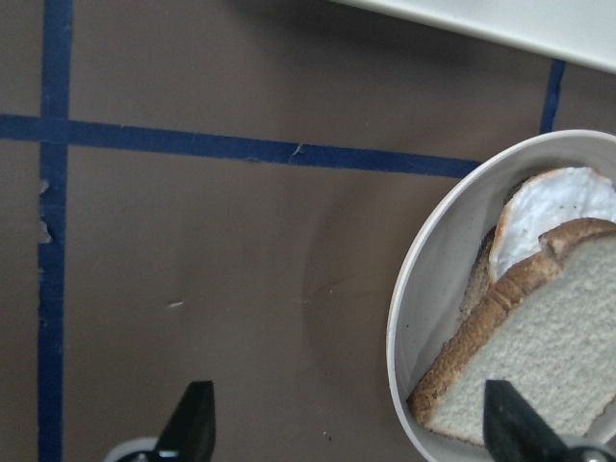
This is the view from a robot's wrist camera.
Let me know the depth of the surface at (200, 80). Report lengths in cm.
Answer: It's 18.9 cm away.
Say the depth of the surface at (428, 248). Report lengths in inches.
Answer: Roughly 9.1 in from the viewpoint.
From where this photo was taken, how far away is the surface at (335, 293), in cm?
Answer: Looks like 22.7 cm.
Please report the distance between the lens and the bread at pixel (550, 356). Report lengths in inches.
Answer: Roughly 9.0 in from the viewpoint.
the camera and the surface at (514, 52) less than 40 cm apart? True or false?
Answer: True
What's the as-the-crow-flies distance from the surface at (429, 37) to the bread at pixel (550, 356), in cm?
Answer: Roughly 17.2 cm.
